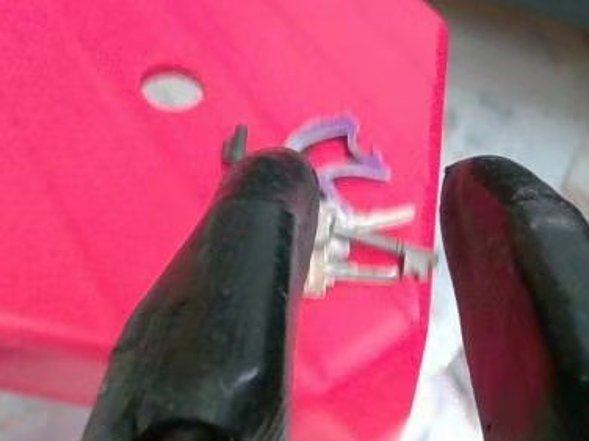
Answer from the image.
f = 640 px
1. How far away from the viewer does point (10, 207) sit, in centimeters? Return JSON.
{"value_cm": 23.2}
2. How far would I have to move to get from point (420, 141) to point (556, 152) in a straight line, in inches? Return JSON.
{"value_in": 23.9}
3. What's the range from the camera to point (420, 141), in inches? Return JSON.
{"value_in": 10.6}
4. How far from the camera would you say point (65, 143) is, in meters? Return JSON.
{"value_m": 0.250}
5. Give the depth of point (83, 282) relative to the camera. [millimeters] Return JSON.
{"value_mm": 218}
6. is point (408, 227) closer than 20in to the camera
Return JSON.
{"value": true}
